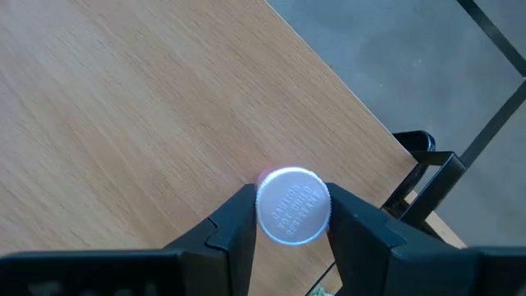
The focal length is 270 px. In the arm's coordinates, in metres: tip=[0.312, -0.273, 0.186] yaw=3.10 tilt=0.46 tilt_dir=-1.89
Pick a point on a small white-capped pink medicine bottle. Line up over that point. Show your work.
Small white-capped pink medicine bottle: at (293, 206)
Spot straight below the gripper: (294, 193)
Gap right in the picture ≈ -0.004 m
Gap up in the picture ≈ -0.002 m
Picture right, in the arm's axes = (cos(yaw), sin(yaw)) = (cos(3.10), sin(3.10)) = (-0.999, 0.042)
Picture up, in the arm's axes = (-sin(yaw), cos(yaw)) = (-0.042, -0.999)
Move = gap right × picture right + gap up × picture up = -0.004 × (-0.999, 0.042) + (-0.002) × (-0.042, -0.999) = (0.004, 0.002) m
Target = tip + move = (0.312, -0.273) + (0.004, 0.002) = (0.316, -0.271) m
Length of the move = √(0.004² + 0.002²) = 0.004 m
Already lined up (within 0.02 m)? 0.004 < 0.02, so yes
